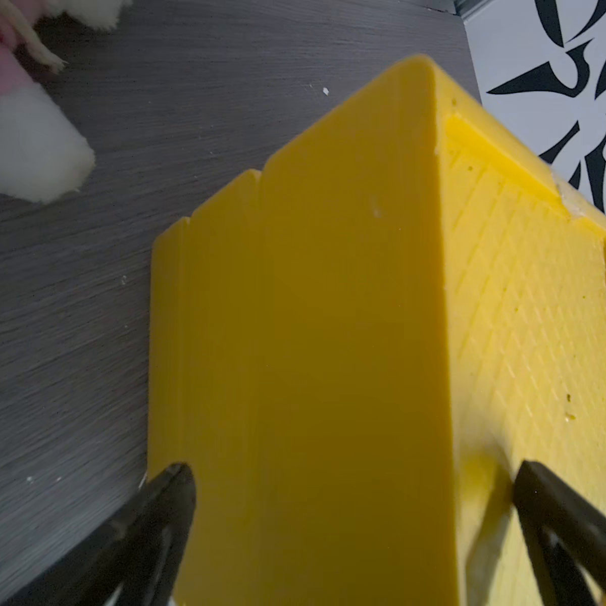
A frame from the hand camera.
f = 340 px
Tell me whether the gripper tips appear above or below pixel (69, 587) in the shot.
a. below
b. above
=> b
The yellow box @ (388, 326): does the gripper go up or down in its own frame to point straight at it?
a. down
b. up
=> b
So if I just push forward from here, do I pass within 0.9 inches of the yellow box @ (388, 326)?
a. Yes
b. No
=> b
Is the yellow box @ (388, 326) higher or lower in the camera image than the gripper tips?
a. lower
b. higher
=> b
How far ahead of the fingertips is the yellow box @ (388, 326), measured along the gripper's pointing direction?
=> 0.9 centimeters
